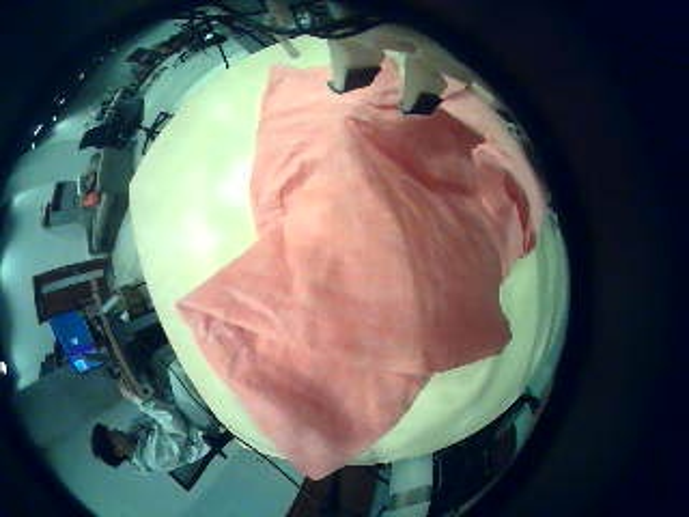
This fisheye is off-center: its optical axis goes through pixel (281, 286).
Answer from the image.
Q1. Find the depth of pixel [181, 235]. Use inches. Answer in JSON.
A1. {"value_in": 8.0}

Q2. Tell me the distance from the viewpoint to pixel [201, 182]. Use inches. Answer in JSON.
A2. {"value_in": 6.7}

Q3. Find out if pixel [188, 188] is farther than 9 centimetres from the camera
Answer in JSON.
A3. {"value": true}

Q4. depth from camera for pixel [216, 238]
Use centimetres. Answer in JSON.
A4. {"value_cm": 17.7}

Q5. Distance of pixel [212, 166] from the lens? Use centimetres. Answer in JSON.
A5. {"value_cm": 15.8}

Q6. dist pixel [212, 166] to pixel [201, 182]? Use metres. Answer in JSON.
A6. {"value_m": 0.024}

